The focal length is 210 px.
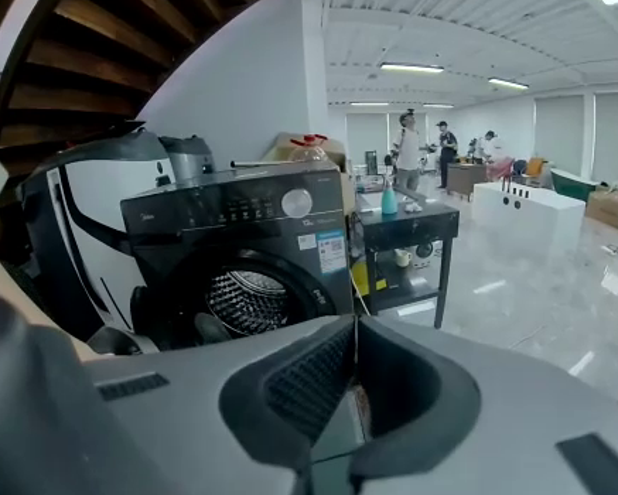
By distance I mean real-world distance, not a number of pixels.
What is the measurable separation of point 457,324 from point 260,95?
2305 mm

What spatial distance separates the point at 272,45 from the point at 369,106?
399.7 centimetres

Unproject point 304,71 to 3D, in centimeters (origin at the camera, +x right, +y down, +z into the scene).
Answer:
(-10.3, -144.9, 144.2)

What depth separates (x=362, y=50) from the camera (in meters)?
2.474

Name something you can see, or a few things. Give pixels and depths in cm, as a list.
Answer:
- metal drum [246, 300]: 98.8 cm

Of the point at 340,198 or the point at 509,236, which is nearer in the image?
the point at 340,198

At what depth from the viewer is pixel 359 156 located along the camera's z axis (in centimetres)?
494.4

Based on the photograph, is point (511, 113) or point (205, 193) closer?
point (205, 193)

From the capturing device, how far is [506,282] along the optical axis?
1.370 m

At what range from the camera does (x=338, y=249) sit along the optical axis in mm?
508

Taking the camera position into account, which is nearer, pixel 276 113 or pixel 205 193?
pixel 205 193

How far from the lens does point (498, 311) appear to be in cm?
116.5

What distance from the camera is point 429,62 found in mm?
2597

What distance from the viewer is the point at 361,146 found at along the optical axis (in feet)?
15.902

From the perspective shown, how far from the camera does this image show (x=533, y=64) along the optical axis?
154.0 centimetres

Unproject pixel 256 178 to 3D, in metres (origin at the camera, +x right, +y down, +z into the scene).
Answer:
(-0.112, -0.140, 0.435)

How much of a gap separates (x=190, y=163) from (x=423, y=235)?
1.450 metres

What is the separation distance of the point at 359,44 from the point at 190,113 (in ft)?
8.845
